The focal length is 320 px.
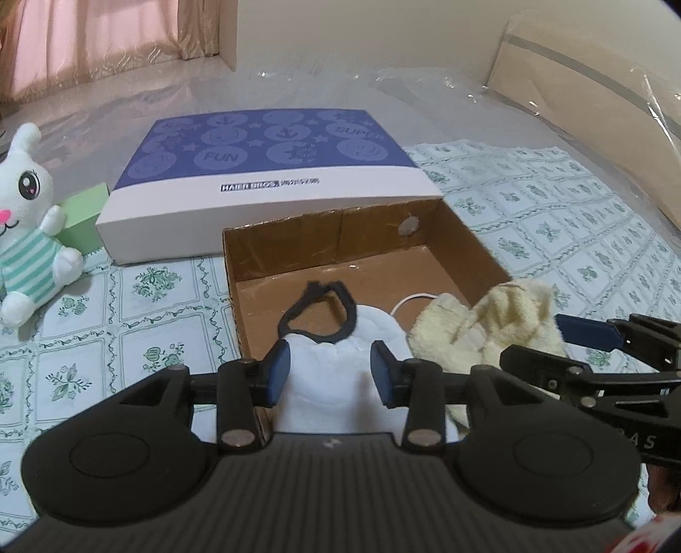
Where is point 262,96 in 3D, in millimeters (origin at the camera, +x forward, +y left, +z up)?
(668, 168, 416)

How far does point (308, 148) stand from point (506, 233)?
0.279 metres

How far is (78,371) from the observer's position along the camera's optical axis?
0.646 ft

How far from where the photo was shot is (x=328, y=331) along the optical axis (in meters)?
0.259

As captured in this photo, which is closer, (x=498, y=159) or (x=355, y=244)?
(x=355, y=244)

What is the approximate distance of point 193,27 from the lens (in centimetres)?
114.6

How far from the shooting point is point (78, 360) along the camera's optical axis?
0.667 ft

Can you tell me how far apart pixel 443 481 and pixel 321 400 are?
14.8cm

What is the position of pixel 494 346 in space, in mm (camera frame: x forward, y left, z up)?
(205, -117, -55)

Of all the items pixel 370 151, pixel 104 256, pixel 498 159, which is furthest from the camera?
pixel 498 159

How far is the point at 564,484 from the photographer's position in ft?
0.116

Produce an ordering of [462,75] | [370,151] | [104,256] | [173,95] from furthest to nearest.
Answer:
1. [462,75]
2. [173,95]
3. [370,151]
4. [104,256]

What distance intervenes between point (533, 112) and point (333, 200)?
135.1cm

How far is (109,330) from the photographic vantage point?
231 mm

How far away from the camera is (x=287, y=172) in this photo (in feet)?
1.034

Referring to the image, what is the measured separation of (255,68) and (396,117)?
599 millimetres

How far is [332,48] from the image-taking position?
37.46 inches

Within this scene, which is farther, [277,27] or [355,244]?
[277,27]

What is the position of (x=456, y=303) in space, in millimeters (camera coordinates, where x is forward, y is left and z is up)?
(268, -110, -29)

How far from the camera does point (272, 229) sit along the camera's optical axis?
0.254 m

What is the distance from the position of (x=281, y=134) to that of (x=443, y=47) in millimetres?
1196

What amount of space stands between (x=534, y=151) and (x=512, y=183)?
1.103 ft

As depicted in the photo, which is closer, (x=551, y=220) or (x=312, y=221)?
(x=312, y=221)
